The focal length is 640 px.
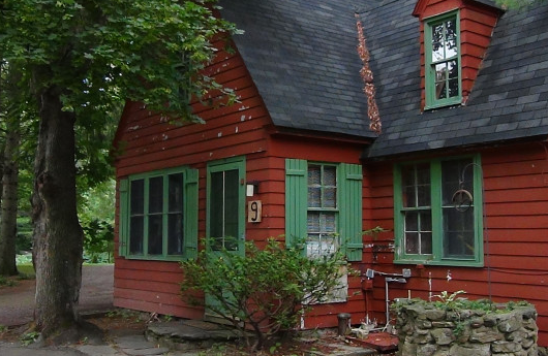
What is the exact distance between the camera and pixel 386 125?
1060 cm

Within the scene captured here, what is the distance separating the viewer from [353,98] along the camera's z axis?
435 inches

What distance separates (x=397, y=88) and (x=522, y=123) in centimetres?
306

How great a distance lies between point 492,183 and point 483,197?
248 millimetres

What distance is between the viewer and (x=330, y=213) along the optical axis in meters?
10.2

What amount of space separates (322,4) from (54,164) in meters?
6.38

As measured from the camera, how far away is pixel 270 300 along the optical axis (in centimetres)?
902

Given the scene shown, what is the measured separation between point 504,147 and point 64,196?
6.58 m

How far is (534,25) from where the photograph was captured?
959 cm

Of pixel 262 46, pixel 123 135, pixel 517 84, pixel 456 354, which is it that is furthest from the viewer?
pixel 123 135

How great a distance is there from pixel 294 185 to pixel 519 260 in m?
3.38

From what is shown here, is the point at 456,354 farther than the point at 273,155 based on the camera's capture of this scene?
No

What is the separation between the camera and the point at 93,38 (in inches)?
345

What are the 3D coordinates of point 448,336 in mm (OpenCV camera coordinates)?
(2078, 1897, 7573)

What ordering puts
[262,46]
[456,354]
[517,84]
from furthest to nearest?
[262,46]
[517,84]
[456,354]

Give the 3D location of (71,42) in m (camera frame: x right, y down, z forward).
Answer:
(-2.75, -1.85, 8.85)

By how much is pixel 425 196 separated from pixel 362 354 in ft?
8.82

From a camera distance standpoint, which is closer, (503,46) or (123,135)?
(503,46)

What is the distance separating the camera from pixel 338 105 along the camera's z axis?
10.6m

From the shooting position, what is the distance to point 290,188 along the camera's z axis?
9672 mm

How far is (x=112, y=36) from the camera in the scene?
8269 millimetres

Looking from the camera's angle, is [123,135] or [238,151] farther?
[123,135]

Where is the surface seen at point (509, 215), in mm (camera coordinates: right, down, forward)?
(3222, 510, 8657)
